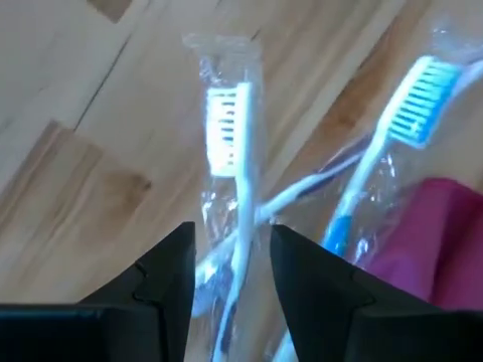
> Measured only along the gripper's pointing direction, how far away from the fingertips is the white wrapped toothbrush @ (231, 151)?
Approximately 1.2 in.
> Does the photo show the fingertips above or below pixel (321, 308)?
Above.
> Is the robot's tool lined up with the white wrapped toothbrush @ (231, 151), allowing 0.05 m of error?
Yes.
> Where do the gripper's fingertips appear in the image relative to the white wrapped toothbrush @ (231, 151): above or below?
Below.
